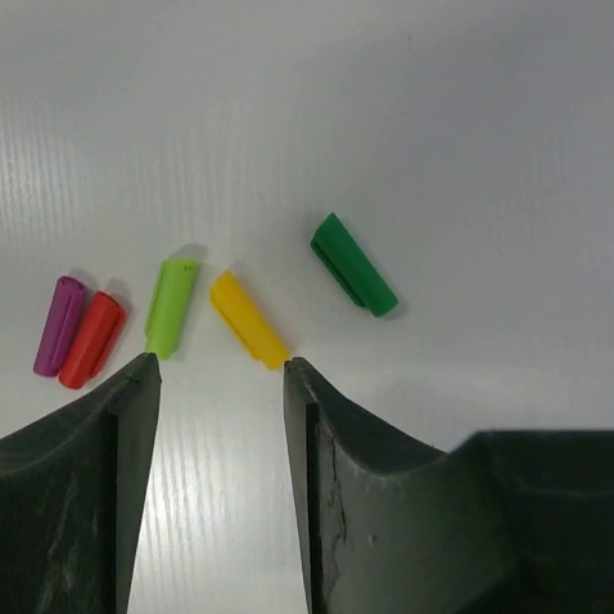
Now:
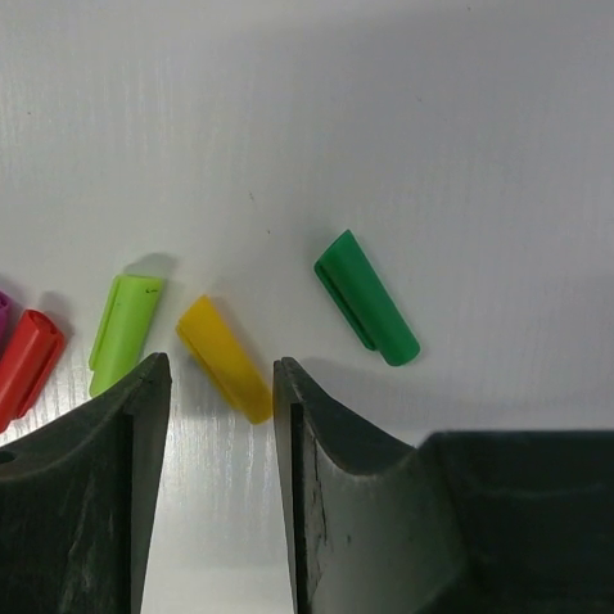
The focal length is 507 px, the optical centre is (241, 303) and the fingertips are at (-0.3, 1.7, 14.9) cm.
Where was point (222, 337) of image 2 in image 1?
[243, 304]
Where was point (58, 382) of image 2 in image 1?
[121, 348]
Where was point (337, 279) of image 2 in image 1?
[329, 252]
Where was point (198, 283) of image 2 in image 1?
[224, 263]
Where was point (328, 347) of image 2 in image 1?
[326, 307]
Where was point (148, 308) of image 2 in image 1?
[186, 283]
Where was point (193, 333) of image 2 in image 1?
[221, 302]
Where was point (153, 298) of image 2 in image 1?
[190, 277]
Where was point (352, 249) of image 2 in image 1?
[337, 228]
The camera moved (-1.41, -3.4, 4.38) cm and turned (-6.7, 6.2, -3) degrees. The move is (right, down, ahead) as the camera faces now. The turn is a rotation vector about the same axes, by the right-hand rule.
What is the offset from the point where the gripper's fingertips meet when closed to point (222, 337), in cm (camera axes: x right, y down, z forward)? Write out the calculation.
In image 1: (243, 304)
Lens distortion: small
Without the rotation = (243, 304) rotated by (6.7, -6.2, 3) degrees = (189, 243)
Shift in y = 243 - 337 = -94 px
Pixels from centre = 243 - 303 = -60 px
Depth = (focal length * move down - pixels from centre * move ahead) / shift = (507 * (-3.4) - (-60) * 4.38) / (-94) = (-1723.8 - (-262.8)) / (-94) = -1461 / (-94) = 15.5 cm
Right of the camera = (x - centre x) * depth / focal length = (222 - 241) * 15.5 / 507 = -0.6 cm
Down from the camera = (y - centre y) * depth / focal length = (337 - 303) * 15.5 / 507 = 1.0 cm
From the fingertips = (right, down, depth) - fingertips = (-0.6, 1.0, 15.5) - (-0.3, 1.7, 14.9) = (-0.3, -0.7, 0.6) cm
Between the fingers? maybe
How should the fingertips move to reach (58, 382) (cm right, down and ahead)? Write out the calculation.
In image 1: (121, 348)
Lens distortion: small
Without the rotation = (121, 348) rotated by (6.7, -6.2, 3) degrees = (61, 281)
Shift in y = 281 - 382 = -101 px
Pixels from centre = 281 - 303 = -22 px
Depth = (focal length * move down - pixels from centre * move ahead) / shift = (507 * (-3.4) - (-22) * 4.38) / (-101) = (-1723.8 - (-96.36)) / (-101) = -1627.44 / (-101) = 16.1 cm
Right of the camera = (x - centre x) * depth / focal length = (58 - 241) * 16.1 / 507 = -5.8 cm
Down from the camera = (y - centre y) * depth / focal length = (382 - 303) * 16.1 / 507 = 2.5 cm
From the fingertips = (right, down, depth) - fingertips = (-5.8, 2.5, 16.1) - (-0.3, 1.7, 14.9) = (-5.5, 0.8, 1.2) cm
Between the fingers? no
